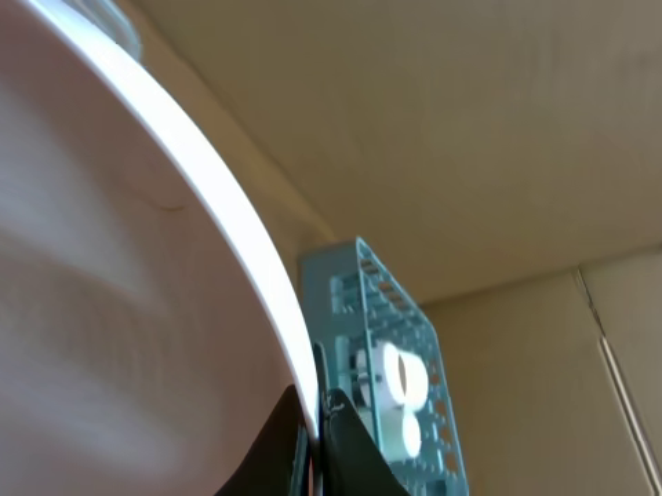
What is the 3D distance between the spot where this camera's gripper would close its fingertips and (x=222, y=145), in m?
0.57

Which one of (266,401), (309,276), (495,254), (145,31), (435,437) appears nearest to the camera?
(266,401)

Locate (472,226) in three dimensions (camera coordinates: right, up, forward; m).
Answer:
(0.304, 0.046, 0.976)

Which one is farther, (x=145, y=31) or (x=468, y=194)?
(x=468, y=194)

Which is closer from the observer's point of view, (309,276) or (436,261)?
(309,276)

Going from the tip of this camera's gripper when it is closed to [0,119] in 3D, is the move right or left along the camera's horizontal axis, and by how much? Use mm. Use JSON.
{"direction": "left", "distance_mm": 69}

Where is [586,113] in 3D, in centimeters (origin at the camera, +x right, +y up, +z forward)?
(41.0, 21.6, 72.8)

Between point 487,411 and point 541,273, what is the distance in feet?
1.24

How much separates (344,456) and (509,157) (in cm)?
82.5

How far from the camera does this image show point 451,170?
0.82 meters

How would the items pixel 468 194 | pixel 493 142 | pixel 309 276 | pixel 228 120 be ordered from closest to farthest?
pixel 228 120
pixel 309 276
pixel 493 142
pixel 468 194

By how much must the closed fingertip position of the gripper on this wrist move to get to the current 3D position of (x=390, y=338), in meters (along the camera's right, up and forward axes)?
(0.134, -0.163, 0.885)

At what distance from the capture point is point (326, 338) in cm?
65.3

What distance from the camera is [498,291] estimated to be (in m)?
1.25

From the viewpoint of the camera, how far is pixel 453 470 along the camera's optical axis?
0.94 m

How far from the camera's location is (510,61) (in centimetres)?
63.7

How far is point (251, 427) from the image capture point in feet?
0.35

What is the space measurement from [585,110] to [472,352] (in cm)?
68.5

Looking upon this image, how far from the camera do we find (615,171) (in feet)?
2.79

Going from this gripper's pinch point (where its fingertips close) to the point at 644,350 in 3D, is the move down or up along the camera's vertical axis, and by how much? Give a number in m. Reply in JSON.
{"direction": "down", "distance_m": 0.197}

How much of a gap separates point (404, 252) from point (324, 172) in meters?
0.34

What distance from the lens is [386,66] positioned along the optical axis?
0.63 metres

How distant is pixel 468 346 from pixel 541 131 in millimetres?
646

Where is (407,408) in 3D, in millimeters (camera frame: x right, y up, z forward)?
(123, -259, 725)

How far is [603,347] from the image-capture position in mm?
1066

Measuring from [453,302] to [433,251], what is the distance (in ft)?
0.96
